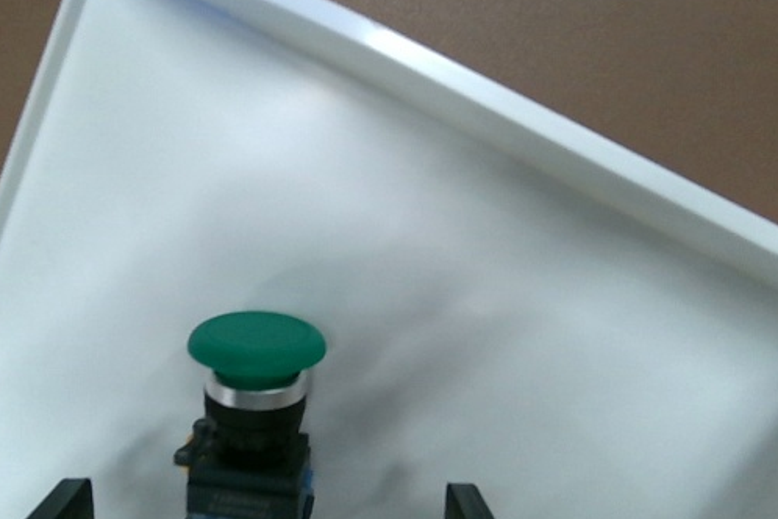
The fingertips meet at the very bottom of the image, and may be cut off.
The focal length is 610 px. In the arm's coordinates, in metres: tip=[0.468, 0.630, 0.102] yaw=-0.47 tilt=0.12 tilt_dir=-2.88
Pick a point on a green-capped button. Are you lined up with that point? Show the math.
Green-capped button: at (256, 441)
Where the gripper would land: (277, 488)
Offset right in the image: about -0.006 m
Offset up in the image: about 0.014 m
Image right, in the arm's axes = (cos(yaw), sin(yaw)) = (cos(-0.47), sin(-0.47)) = (0.892, -0.453)
Image up, in the arm's axes = (-sin(yaw), cos(yaw)) = (0.453, 0.892)
Move = offset right * image right + offset up * image up = -0.006 * (0.892, -0.453) + 0.014 * (0.453, 0.892) = (0.001, 0.015) m
New position = tip + move = (0.468, 0.630) + (0.001, 0.015) = (0.469, 0.645) m
Length of the move = sqrt(0.001^2 + 0.015^2) = 0.015 m
Lined up (within 0.02 m)? 0.015 < 0.02, so yes
